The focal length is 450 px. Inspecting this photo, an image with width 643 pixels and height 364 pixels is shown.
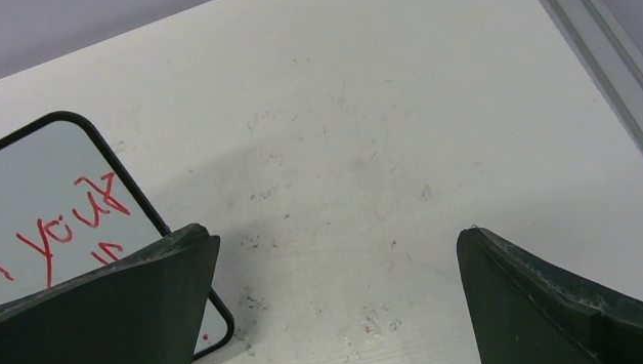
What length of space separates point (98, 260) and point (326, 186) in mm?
202

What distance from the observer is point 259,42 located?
0.554 meters

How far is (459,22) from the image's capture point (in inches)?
18.85

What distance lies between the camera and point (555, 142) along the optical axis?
1.258 ft

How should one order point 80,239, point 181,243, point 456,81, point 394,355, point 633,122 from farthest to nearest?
point 456,81 > point 633,122 > point 394,355 > point 80,239 > point 181,243

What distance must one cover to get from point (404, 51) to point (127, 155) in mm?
339

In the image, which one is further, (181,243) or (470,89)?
(470,89)

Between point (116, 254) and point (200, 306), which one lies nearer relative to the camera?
point (200, 306)

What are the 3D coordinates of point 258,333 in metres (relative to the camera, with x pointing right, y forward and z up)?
(-0.053, 0.382, -0.129)

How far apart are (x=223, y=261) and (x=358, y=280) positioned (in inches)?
5.20

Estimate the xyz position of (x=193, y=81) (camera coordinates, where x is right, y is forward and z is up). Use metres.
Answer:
(-0.158, 0.554, 0.124)

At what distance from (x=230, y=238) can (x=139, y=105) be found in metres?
0.242

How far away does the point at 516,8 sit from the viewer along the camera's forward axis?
0.466 metres

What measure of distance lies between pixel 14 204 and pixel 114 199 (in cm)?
6.4

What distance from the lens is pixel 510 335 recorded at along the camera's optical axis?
0.332ft

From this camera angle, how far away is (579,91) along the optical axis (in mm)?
400

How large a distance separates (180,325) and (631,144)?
394mm

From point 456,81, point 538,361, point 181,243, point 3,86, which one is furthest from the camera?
point 3,86

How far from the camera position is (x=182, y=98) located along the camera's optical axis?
0.545 meters

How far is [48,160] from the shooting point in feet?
0.975

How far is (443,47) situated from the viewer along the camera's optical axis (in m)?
0.469

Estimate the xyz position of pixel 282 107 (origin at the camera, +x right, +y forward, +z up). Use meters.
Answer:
(-0.043, 0.493, 0.083)

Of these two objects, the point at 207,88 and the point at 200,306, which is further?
the point at 207,88
